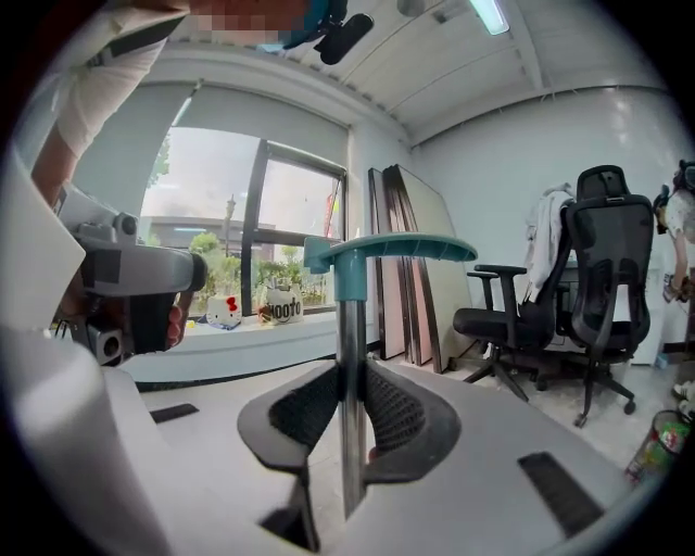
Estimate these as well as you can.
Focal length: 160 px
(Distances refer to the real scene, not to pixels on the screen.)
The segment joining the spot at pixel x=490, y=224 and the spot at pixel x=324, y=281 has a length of 78.5 inches.
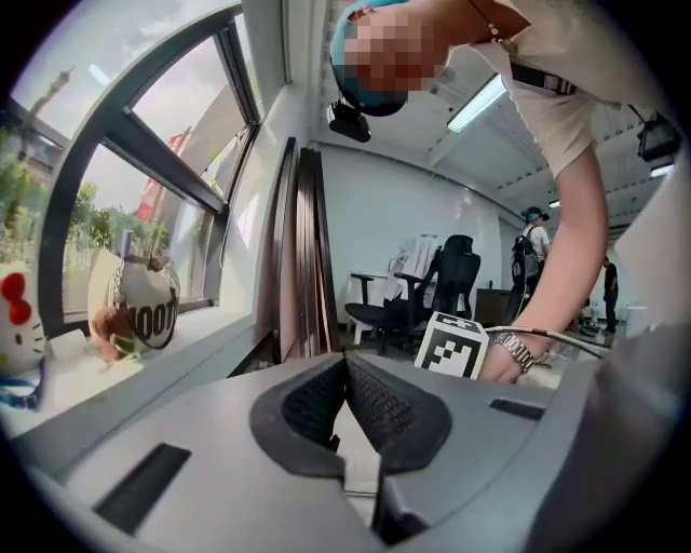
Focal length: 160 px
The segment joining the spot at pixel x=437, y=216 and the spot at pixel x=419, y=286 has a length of 75.3 inches.
